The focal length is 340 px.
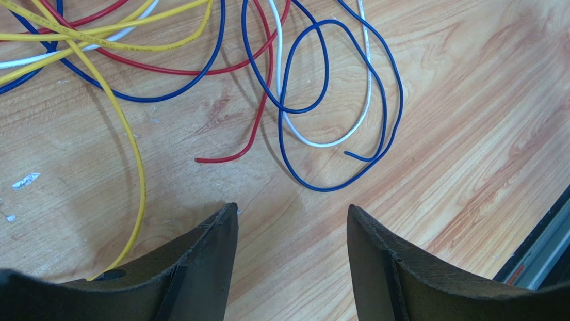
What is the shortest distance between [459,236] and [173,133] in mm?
205

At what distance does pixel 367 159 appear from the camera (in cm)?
18.2

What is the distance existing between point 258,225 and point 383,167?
0.085m

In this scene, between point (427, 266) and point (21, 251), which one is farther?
point (21, 251)

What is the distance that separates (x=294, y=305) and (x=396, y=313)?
0.104m

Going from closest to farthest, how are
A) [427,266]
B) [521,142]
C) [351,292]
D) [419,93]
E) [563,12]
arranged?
1. [427,266]
2. [351,292]
3. [419,93]
4. [521,142]
5. [563,12]

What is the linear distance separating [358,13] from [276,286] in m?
0.155

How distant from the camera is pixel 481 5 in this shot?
24.6 cm

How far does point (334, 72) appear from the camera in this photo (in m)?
0.182

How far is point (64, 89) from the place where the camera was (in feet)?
0.409

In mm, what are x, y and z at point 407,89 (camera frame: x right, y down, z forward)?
(76, -44, 209)

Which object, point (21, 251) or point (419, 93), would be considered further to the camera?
point (419, 93)

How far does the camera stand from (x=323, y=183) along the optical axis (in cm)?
17.8

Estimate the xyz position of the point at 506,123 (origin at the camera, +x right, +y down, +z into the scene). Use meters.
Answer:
(0.177, -0.030, 0.262)

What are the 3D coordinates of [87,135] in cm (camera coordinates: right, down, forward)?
(-7.5, -0.9, 12.8)

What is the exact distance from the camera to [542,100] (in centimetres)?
28.9

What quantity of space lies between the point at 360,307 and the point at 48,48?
138 millimetres

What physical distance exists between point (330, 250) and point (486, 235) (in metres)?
0.146

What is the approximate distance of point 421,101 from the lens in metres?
0.215

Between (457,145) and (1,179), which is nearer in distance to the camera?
(1,179)

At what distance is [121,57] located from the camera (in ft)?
0.440

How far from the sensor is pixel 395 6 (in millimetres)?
205

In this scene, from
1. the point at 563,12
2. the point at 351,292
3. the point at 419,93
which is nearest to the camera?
the point at 351,292
